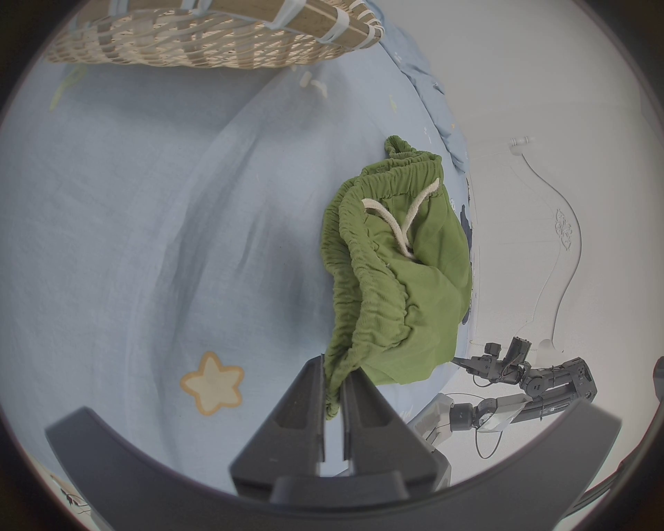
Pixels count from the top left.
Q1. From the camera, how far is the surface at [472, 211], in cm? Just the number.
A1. 90.5

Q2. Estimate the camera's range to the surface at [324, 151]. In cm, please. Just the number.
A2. 13.3

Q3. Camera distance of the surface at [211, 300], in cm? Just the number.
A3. 8.0

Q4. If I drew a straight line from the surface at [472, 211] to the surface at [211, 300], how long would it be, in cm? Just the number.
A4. 129.1

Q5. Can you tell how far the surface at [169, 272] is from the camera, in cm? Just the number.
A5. 6.6

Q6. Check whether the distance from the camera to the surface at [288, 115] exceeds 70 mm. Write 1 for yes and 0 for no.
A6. 1

